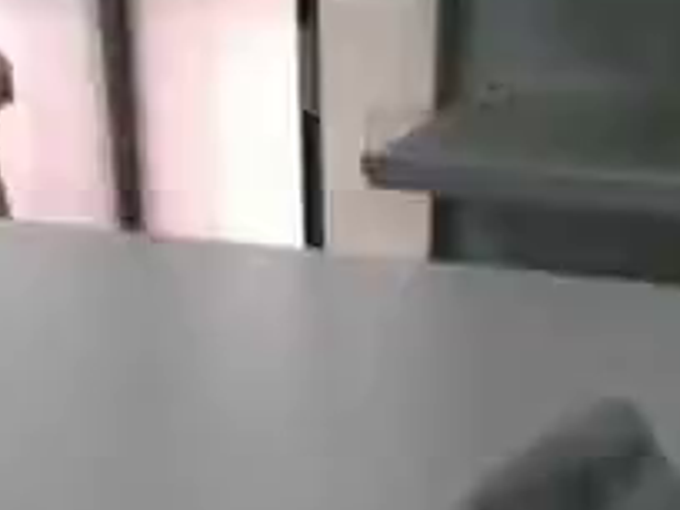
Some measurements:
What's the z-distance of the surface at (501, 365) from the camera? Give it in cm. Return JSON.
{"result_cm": 51.0}

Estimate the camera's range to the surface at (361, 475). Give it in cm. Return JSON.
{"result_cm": 41.4}

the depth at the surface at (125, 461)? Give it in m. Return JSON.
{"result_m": 0.430}

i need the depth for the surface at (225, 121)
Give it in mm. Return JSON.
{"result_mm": 2014}

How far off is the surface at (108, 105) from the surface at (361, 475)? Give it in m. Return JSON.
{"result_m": 1.759}

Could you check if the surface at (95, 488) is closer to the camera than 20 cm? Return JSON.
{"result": false}

